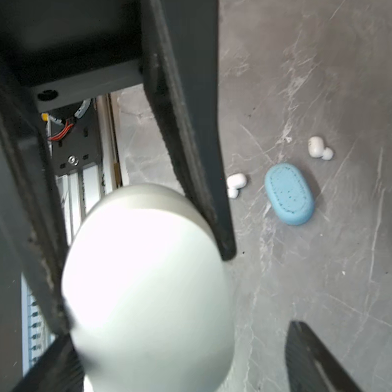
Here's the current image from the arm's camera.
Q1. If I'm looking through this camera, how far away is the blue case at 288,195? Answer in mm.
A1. about 324 mm

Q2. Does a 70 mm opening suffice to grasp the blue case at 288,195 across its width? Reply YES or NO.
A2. YES

